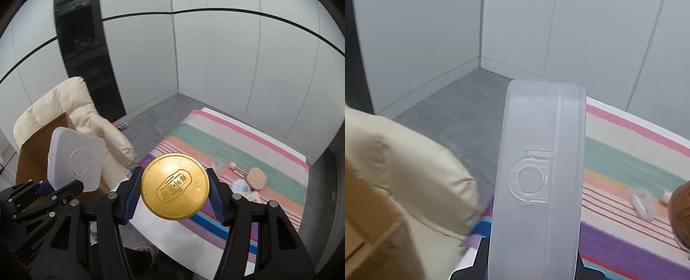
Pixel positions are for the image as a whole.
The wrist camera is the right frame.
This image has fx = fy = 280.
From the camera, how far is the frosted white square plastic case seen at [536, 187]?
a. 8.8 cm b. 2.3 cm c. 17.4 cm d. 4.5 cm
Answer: a
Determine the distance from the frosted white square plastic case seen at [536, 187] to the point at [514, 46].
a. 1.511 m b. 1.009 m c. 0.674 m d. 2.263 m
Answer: a
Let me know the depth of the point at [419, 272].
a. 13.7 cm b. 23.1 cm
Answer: b
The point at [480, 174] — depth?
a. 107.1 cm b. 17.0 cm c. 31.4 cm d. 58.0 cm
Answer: a
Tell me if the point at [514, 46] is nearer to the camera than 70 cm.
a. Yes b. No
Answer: b
